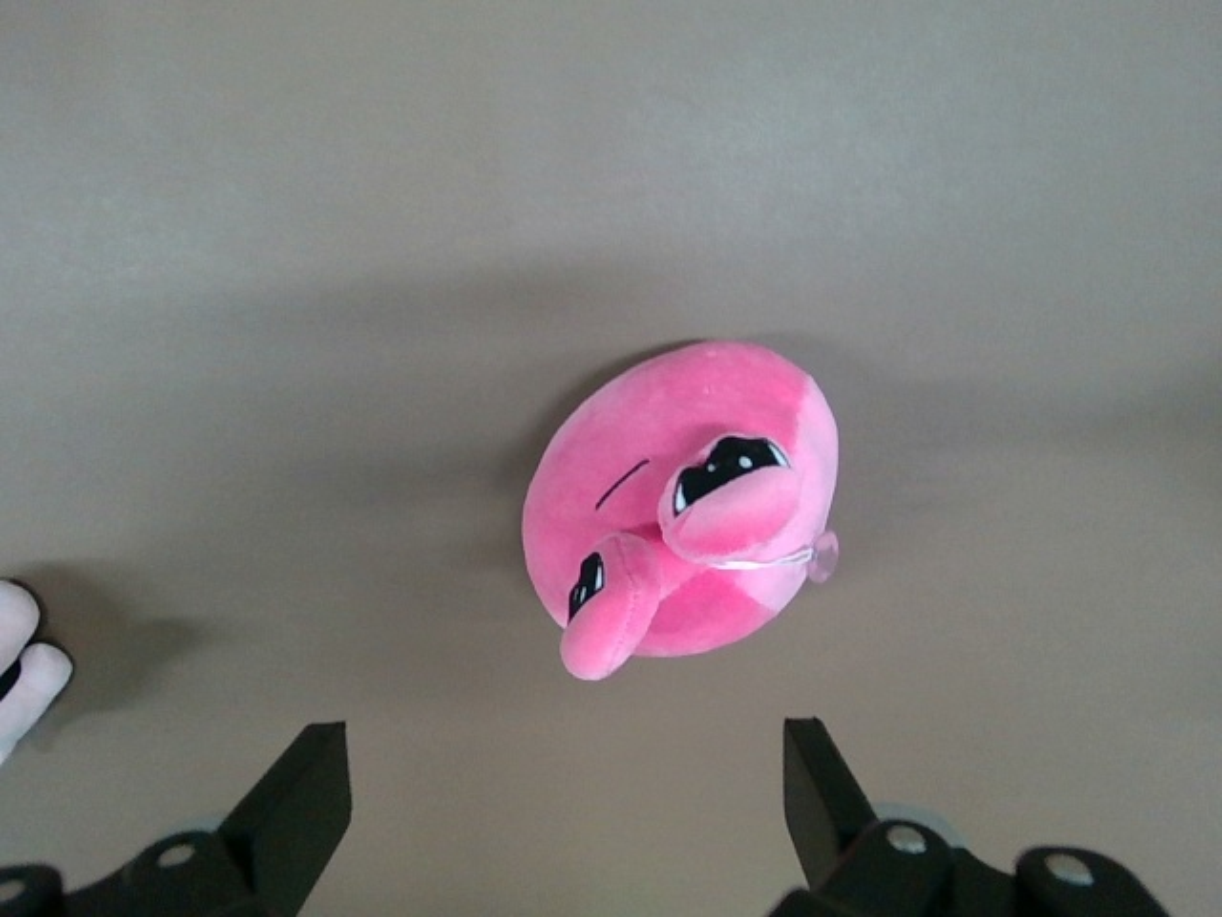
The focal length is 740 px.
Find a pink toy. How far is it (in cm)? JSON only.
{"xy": [680, 491], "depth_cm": 29.8}
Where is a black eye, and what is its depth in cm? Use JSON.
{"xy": [592, 577], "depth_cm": 30.9}
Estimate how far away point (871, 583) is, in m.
0.490
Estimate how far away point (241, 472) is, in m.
0.489
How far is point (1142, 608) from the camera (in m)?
0.485
